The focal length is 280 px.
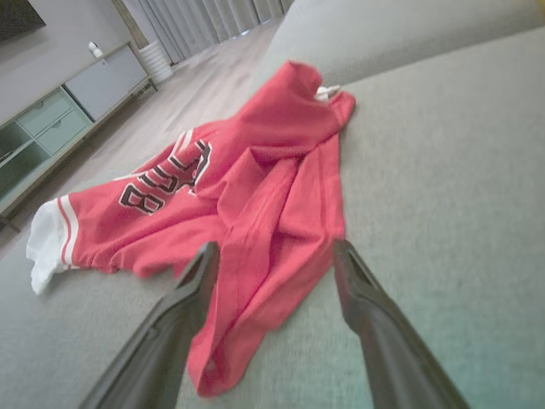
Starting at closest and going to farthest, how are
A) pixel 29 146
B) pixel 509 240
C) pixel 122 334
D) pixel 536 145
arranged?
pixel 509 240
pixel 536 145
pixel 122 334
pixel 29 146

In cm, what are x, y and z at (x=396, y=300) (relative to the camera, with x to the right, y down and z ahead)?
(6.5, 5.0, 14.3)

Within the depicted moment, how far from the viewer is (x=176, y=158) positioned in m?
0.292

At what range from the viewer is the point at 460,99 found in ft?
0.784

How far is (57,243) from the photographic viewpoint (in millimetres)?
304

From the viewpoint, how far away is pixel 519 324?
0.381 ft

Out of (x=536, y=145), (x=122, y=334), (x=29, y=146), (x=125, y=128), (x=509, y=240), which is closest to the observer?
(x=509, y=240)

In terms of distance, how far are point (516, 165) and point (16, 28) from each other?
3054 millimetres

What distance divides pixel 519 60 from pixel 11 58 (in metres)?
2.991

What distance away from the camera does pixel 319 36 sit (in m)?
0.625

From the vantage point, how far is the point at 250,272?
6.67 inches

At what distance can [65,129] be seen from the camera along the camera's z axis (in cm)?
200.9

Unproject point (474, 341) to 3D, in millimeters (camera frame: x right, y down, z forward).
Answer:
(91, 61, 119)

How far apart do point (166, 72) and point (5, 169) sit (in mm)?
1986

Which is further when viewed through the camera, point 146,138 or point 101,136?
point 101,136

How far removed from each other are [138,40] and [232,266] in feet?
11.944

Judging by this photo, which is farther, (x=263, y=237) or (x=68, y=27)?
(x=68, y=27)

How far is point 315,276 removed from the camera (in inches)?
6.60

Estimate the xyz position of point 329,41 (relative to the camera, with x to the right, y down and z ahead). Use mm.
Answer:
(115, -326, 585)

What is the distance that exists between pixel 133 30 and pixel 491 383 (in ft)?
12.249

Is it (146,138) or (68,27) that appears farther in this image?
(68,27)

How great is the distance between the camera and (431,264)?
0.148 m

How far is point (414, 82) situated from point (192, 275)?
0.307 m
